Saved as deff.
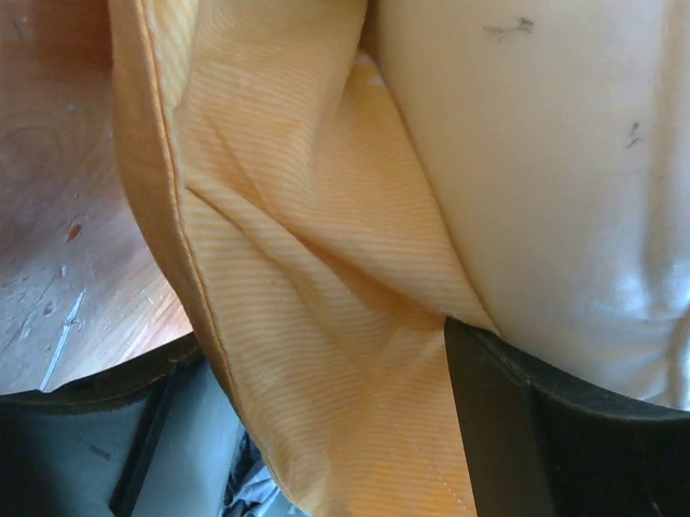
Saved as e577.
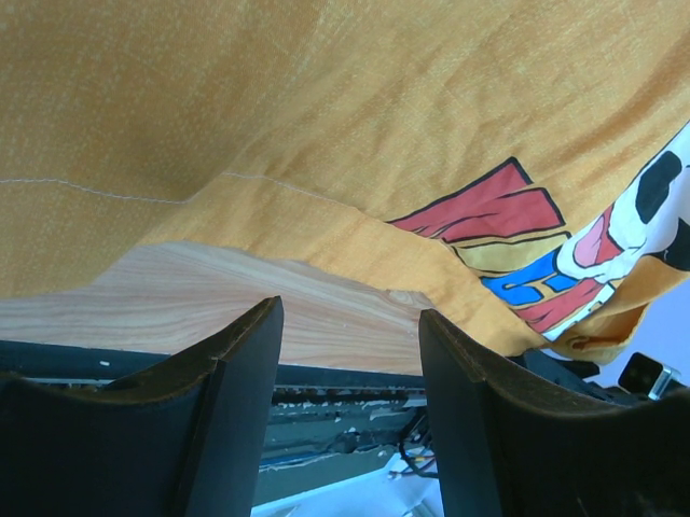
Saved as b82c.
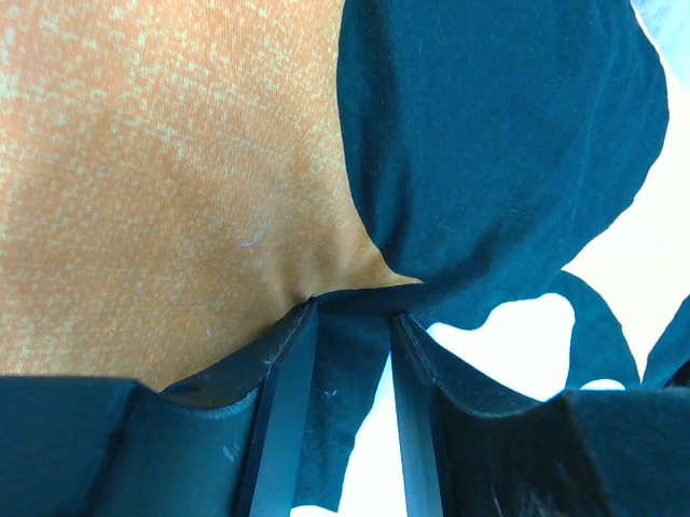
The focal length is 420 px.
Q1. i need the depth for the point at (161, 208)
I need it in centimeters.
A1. 8.1 centimeters

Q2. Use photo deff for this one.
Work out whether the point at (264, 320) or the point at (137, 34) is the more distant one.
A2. The point at (264, 320)

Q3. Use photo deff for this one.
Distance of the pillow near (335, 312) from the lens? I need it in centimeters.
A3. 10.6 centimeters

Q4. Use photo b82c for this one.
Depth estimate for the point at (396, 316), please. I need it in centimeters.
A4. 13.0 centimeters

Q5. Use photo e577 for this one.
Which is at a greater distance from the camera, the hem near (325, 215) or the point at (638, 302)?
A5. The point at (638, 302)

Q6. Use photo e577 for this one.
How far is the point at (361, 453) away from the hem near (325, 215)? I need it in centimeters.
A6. 35.0 centimeters

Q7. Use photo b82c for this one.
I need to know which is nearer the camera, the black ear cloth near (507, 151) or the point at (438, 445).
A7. The point at (438, 445)

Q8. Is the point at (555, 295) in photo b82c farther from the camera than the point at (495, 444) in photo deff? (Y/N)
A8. Y

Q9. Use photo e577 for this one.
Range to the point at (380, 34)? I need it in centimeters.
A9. 11.4 centimeters

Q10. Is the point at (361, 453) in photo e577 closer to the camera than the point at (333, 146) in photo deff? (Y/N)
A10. N

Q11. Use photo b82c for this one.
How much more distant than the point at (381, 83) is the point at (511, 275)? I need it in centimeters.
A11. 6.3 centimeters

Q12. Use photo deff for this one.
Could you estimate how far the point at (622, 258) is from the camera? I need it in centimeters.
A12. 10.0 centimeters

